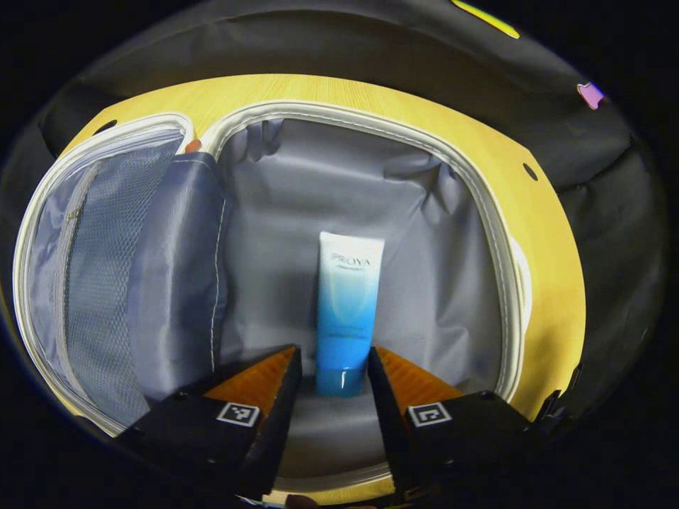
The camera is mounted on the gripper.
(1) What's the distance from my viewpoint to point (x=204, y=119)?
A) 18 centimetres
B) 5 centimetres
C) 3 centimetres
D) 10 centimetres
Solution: A
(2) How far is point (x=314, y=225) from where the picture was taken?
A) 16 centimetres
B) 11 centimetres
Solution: A
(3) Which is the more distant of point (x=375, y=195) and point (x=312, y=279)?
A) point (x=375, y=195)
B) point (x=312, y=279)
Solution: A
